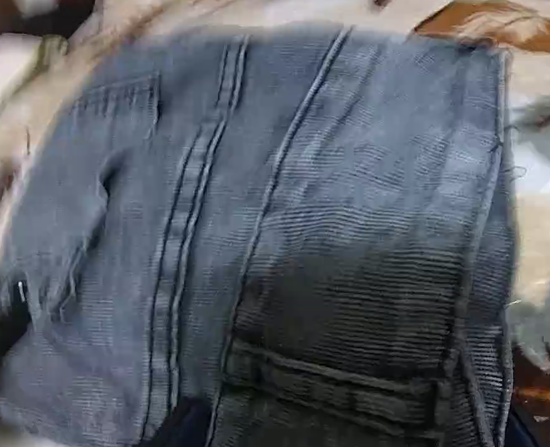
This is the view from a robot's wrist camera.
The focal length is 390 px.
Prompt: Would you say pixel (388,354) or pixel (317,214) is farther from the camera?
A: pixel (388,354)
B: pixel (317,214)
Response: B

Prompt: Find the depth of pixel (171,208).
A: 14.1 cm
B: 8.2 cm
Response: A

Prompt: Looking at this photo, is pixel (402,7) or pixel (297,268) farther from where the picture was taken?
A: pixel (297,268)
B: pixel (402,7)
Response: B

Prompt: Depth to pixel (357,268), please.
A: 5.3 cm
B: 2.8 cm
C: 18.6 cm
D: 10.0 cm
Response: D

Prompt: how far between pixel (297,268) and pixel (388,354)
A: 5.1 cm
B: 3.5 cm
Response: B

Prompt: how far is it pixel (171,208) to pixel (357,268)
A: 15.5 cm
B: 31.9 cm
C: 3.7 cm
D: 7.5 cm
Response: D

Prompt: what is distance of pixel (467,166) to the camera
A: 18.1 cm
B: 10.8 cm
C: 6.5 cm
D: 30.1 cm
Response: B

